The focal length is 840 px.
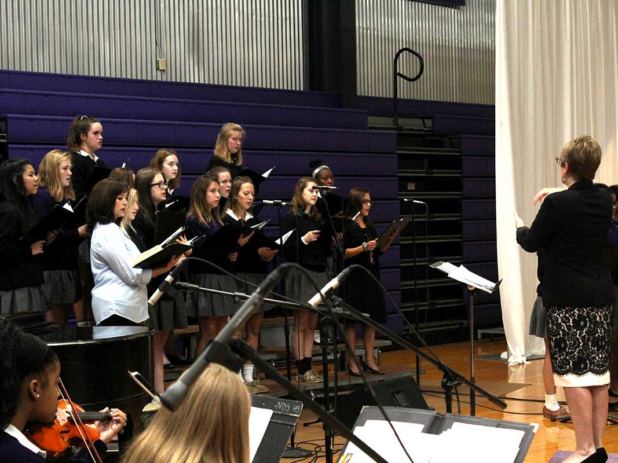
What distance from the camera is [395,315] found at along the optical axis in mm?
8876

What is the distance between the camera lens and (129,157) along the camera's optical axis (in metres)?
7.14

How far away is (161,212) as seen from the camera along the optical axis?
4.91 metres

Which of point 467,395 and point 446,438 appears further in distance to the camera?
point 467,395

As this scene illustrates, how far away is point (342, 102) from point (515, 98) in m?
2.11

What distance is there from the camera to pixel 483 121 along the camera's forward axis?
10.3 metres

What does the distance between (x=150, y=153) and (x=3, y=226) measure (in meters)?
2.45

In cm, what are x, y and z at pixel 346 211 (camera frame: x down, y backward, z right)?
(-17, -709, 32)

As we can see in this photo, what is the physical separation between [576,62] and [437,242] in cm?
250

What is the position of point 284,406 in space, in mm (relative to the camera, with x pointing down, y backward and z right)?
(561, -2676, -78)

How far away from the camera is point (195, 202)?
19.3 feet

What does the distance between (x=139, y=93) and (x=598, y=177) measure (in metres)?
4.91

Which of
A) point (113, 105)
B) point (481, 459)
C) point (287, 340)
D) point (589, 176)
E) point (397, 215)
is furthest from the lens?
point (397, 215)

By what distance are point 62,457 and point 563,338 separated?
2407 millimetres

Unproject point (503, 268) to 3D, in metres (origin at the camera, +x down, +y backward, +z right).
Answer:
(0.37, -8.16, 1.91)

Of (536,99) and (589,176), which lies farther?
(536,99)

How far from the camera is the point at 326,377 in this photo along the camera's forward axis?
13.6ft

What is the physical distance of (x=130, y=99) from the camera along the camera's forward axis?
7674 mm

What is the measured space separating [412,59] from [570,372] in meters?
7.30

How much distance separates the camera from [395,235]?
6536 mm

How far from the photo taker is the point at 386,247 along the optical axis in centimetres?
661

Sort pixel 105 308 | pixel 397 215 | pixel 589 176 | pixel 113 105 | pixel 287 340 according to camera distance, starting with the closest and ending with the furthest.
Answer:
pixel 589 176
pixel 105 308
pixel 287 340
pixel 113 105
pixel 397 215

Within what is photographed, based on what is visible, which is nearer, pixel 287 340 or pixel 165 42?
pixel 287 340
